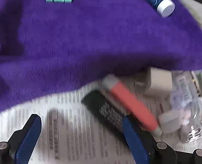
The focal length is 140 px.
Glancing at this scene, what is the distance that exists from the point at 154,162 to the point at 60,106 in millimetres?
102

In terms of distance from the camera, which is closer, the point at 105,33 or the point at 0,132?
the point at 0,132

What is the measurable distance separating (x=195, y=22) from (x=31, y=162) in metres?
0.334

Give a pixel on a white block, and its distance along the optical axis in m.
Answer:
(158, 81), 0.147 m

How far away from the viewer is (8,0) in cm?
15.0

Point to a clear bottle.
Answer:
(187,104)

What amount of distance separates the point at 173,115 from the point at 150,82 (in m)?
0.045

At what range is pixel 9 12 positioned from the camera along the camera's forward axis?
0.489ft

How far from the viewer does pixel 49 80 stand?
12.4 cm

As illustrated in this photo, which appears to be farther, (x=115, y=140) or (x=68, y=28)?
(x=68, y=28)

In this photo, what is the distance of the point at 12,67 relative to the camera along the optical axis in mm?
104

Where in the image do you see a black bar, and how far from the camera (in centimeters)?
(105,111), 13.6 centimeters

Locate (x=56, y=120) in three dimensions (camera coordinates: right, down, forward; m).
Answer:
(-0.042, 0.038, 0.131)

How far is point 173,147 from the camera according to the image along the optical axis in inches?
5.75

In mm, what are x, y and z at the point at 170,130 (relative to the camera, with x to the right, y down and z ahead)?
(79, 54, 141)

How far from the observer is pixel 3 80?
105mm

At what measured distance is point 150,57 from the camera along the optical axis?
143mm

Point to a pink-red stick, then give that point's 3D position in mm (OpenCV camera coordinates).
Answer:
(131, 104), at (32, 23, 145)

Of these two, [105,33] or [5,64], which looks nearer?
[5,64]

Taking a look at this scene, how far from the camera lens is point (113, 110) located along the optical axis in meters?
0.138

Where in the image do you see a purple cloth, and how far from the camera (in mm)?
[61,34], 169 mm

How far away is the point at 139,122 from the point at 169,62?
79 millimetres
